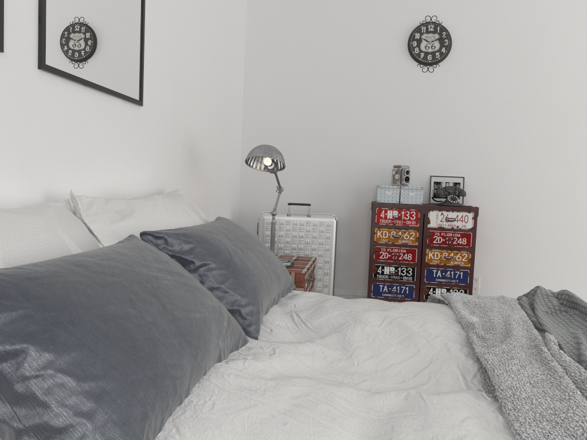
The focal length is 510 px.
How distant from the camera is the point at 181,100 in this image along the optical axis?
2772 millimetres

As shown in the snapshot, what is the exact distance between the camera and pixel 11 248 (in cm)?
104

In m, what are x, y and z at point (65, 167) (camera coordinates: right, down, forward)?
(-0.78, -0.18, 1.74)

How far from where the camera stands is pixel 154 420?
853 mm

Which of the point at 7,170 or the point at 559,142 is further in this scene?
the point at 559,142

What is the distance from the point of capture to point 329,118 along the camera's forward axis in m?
4.02

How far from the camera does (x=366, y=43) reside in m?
3.94

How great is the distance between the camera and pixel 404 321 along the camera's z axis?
5.92ft

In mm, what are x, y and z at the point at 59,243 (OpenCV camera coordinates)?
(-556, 57, 1210)

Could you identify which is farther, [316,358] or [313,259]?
[313,259]

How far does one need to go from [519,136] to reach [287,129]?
5.80ft

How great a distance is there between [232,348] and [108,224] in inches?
24.2

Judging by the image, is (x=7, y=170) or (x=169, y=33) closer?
(x=7, y=170)

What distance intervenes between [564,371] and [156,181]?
1.90 m

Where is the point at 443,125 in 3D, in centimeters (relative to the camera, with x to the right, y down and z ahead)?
(115, -72, 390)

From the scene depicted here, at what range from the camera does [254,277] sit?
5.75 ft

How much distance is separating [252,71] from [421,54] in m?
1.32

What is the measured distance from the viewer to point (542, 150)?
12.5 feet

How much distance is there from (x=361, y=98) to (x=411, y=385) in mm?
2949

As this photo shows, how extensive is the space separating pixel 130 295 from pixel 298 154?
3.14 meters

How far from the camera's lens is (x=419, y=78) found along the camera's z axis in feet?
12.8

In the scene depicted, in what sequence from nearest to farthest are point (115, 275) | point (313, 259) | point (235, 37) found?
point (115, 275) → point (313, 259) → point (235, 37)

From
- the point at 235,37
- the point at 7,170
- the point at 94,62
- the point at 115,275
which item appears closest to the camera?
the point at 115,275
